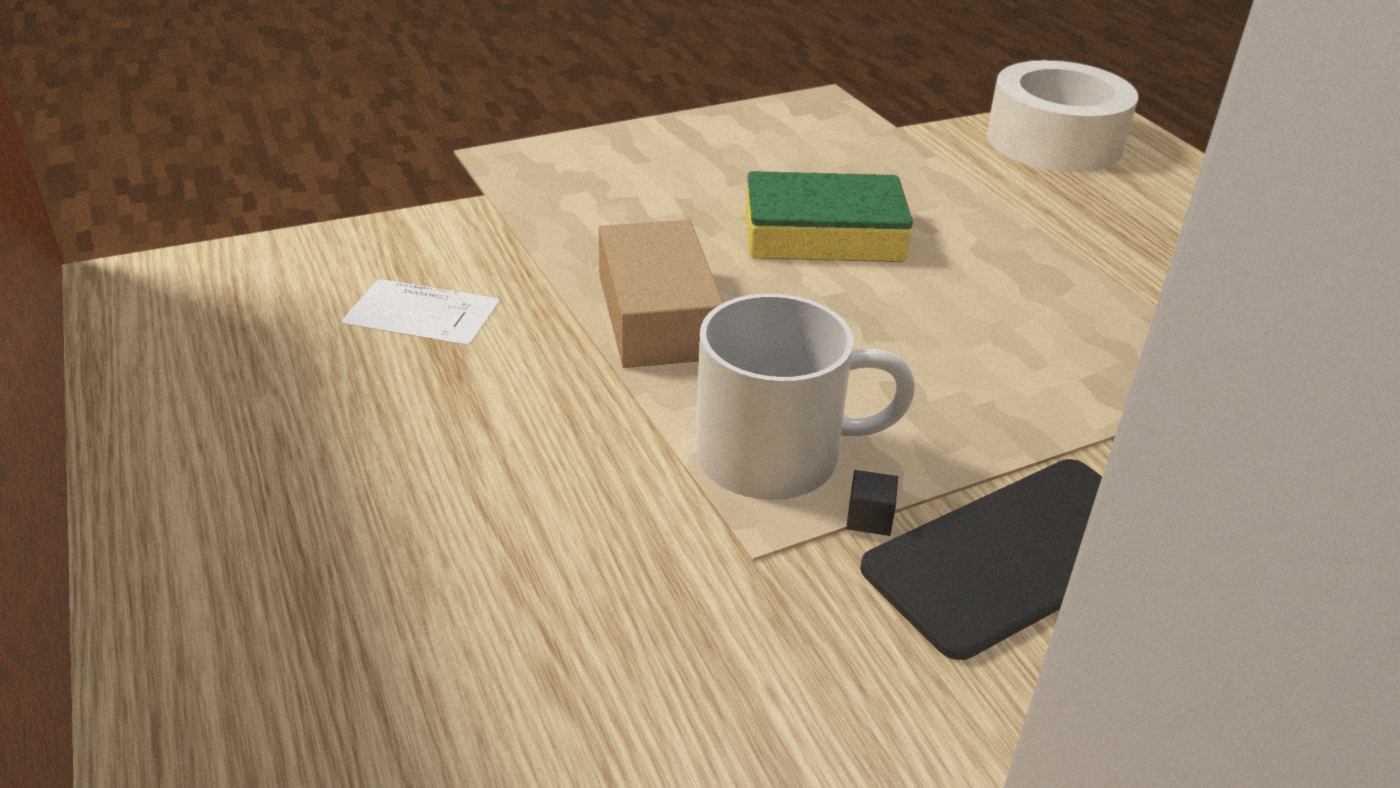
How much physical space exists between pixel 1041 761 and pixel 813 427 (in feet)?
0.874

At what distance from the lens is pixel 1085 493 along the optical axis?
0.628 meters

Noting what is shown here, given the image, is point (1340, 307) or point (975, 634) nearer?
point (1340, 307)

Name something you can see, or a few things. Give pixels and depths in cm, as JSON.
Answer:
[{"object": "card", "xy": [421, 311], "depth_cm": 75.8}, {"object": "box", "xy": [656, 290], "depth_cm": 71.0}]

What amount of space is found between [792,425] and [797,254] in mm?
249

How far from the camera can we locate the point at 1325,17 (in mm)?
213

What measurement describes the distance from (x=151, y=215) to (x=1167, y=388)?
7.075 ft

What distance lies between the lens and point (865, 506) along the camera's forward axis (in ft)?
1.954

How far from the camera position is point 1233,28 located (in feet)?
10.065

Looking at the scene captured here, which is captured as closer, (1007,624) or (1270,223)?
(1270,223)

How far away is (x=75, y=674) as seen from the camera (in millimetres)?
522

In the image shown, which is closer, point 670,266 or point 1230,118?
point 1230,118

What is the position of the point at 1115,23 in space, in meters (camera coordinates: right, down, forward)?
(1.074, -0.958, 3.067)

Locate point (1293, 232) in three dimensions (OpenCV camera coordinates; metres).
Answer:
(0.115, -0.031, 0.230)

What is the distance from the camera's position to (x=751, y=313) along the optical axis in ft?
2.105

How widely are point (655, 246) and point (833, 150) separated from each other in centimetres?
27.1

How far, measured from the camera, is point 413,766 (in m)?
0.491

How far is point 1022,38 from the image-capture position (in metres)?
2.958
